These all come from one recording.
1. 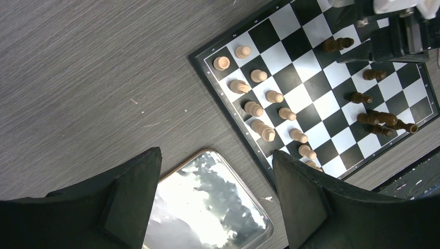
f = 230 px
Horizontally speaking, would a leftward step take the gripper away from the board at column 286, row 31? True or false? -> true
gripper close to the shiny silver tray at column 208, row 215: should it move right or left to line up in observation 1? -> left
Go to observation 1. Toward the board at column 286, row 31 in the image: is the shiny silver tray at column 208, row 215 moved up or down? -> up
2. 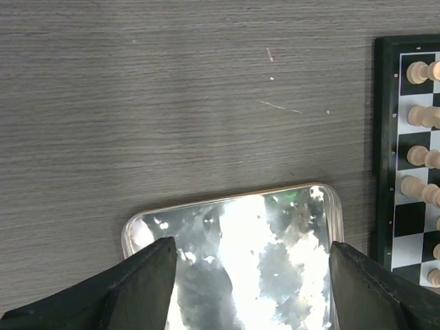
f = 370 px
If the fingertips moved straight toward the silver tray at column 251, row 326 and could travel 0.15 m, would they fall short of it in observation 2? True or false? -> true
